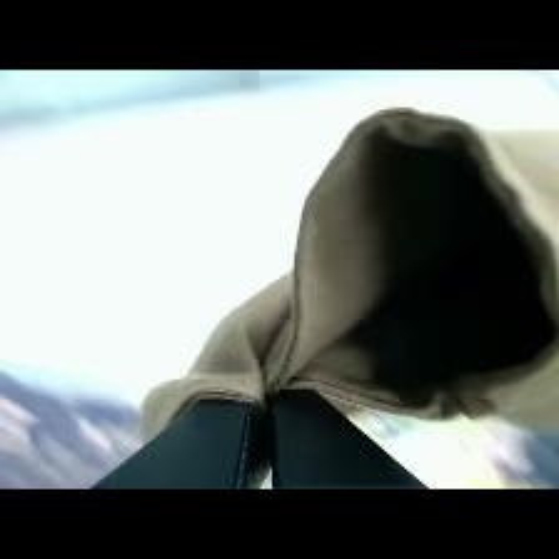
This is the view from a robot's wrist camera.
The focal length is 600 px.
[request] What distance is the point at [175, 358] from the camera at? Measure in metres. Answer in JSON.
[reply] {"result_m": 0.748}
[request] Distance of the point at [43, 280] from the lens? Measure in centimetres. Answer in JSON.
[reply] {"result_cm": 78.3}
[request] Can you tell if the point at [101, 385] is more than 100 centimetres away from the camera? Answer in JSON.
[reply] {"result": false}
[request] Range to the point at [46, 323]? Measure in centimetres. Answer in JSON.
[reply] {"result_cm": 75.1}
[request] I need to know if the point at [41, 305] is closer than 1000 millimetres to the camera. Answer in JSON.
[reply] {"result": true}
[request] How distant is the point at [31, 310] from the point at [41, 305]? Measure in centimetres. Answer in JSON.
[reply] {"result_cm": 1.4}
